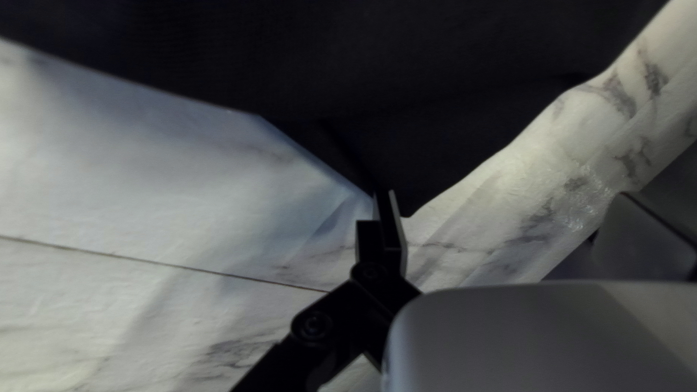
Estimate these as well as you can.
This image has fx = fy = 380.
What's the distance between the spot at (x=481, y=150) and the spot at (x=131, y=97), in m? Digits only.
0.130

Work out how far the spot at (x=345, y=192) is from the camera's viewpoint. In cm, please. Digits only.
15.6

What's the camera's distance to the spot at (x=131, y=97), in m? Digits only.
0.093

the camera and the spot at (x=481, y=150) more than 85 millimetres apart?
Yes.

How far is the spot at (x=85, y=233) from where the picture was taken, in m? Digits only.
0.109

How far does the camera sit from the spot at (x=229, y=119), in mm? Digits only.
110

